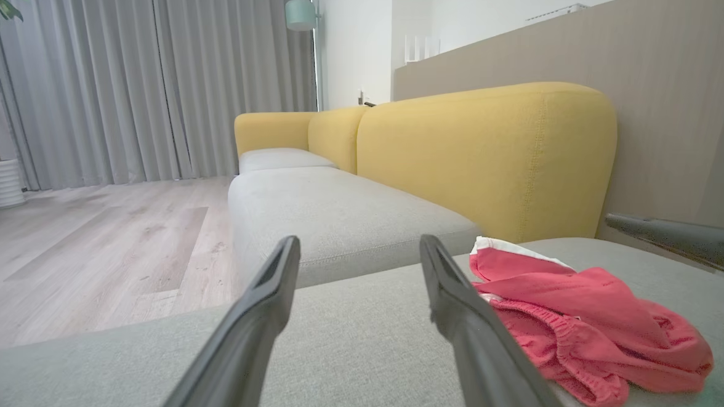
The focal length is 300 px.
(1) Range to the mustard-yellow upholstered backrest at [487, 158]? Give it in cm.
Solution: 80 cm
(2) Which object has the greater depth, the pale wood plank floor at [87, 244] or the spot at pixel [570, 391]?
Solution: The pale wood plank floor at [87, 244]
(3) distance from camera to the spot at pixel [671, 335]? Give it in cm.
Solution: 21 cm
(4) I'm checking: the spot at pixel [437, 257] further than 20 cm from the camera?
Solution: No
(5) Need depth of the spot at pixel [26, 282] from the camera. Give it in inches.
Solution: 44 in
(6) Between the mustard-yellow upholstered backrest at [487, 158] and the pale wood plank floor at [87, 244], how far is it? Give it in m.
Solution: 1.93 m
